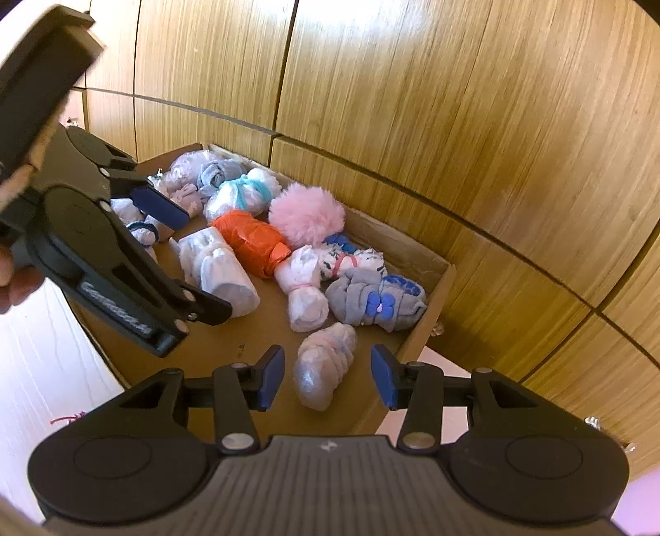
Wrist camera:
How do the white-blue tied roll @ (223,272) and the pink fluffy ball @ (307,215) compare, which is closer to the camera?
The white-blue tied roll
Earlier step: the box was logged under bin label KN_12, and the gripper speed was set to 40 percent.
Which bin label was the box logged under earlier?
The box was logged under bin label KN_12.
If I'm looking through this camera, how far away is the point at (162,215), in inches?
7.7 inches
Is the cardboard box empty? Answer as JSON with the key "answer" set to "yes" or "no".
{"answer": "no"}
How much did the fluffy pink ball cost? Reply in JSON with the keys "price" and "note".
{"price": null, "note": "The price can't be told from the photo."}
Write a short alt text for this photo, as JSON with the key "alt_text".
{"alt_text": "Black robot grippers near an open cardboard box of bundled cloth and plastic items, with wood-grain panels behind."}
